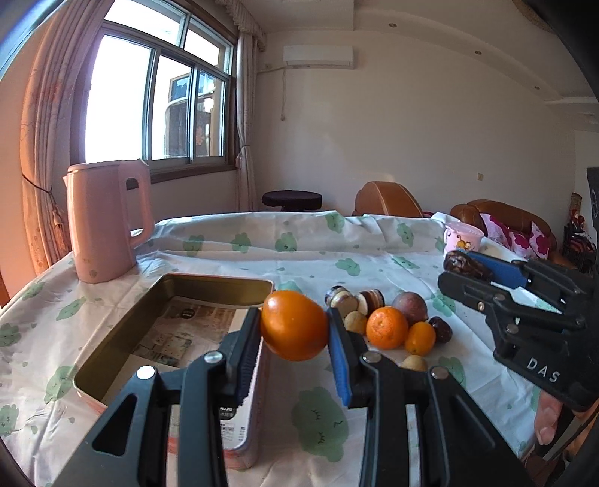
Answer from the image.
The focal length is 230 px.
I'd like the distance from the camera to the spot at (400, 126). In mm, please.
I'd say 2059 millimetres.
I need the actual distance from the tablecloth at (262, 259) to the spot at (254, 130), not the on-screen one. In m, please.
Roughly 2.465 metres.
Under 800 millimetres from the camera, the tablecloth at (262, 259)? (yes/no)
Yes.
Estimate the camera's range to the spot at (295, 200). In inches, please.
81.9 inches from the camera.
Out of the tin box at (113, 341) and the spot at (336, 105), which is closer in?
The tin box at (113, 341) is in front.
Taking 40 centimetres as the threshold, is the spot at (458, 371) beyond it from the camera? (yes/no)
No.
